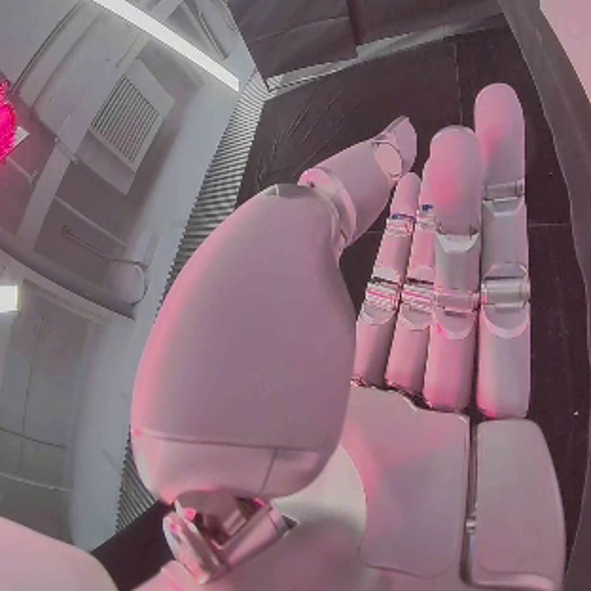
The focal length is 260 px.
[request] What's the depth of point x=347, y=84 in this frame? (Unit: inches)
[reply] approximately 39.5 in
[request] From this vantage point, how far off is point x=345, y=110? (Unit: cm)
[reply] approximately 95.5 cm
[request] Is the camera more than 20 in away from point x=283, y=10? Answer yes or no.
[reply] yes
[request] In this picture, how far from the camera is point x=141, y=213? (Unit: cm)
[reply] approximately 164.9 cm
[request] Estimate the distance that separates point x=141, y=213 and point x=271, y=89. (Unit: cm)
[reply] approximately 114.9 cm
